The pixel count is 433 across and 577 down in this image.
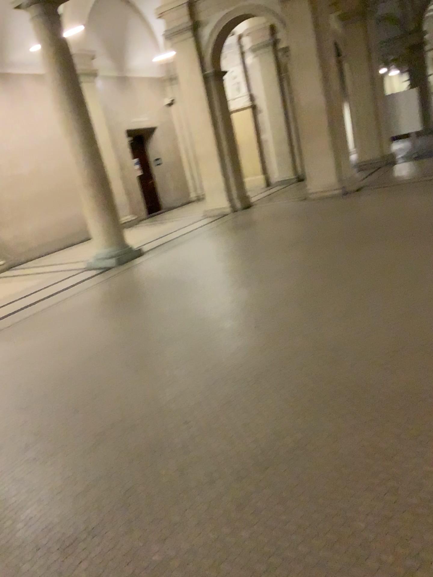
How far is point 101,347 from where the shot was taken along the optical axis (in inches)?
168

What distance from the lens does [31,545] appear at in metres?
2.01

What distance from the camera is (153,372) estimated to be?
349 cm

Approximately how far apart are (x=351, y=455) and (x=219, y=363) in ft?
4.64

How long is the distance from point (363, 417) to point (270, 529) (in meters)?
0.81

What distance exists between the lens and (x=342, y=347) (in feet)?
10.5

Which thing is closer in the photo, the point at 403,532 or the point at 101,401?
the point at 403,532

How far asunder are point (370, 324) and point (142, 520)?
2134 mm

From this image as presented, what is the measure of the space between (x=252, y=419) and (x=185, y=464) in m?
0.46

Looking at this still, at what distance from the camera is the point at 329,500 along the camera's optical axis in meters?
1.89

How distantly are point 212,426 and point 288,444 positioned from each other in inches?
18.8

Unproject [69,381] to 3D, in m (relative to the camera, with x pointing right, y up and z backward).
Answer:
(-1.11, -0.75, -3.66)

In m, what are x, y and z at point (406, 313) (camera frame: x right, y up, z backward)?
(1.39, -0.23, -3.50)

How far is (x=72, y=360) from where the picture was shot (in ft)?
13.4

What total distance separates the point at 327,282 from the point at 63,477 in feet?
9.92

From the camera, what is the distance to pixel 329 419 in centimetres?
242

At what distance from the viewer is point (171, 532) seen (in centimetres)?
191

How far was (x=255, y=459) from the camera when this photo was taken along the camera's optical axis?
2234mm

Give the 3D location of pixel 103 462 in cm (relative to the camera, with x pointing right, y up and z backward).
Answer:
(-58, -93, -249)
